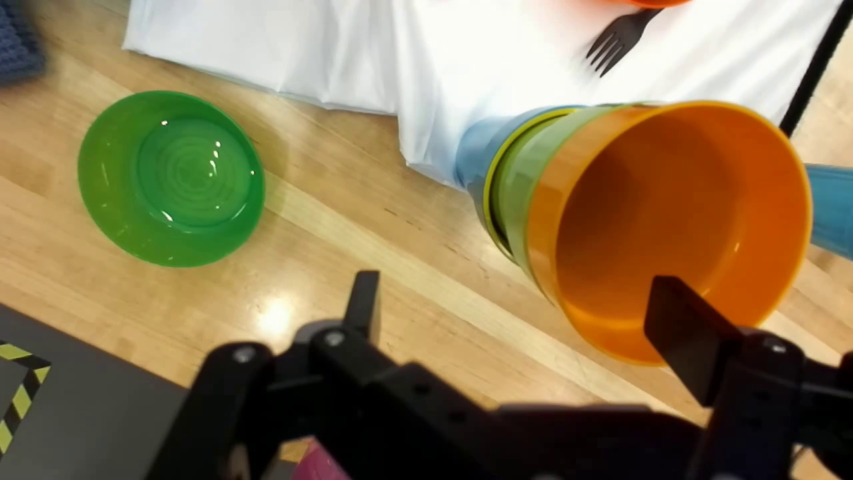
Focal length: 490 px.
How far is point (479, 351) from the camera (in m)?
0.44
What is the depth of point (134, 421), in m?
1.54
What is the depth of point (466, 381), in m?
0.45
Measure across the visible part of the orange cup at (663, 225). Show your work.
Actual span ≈ 9.2 cm
Endpoints: (535, 276), (803, 170)
Apparent span = √((803 − 535)² + (276 − 170)²) = 288 px
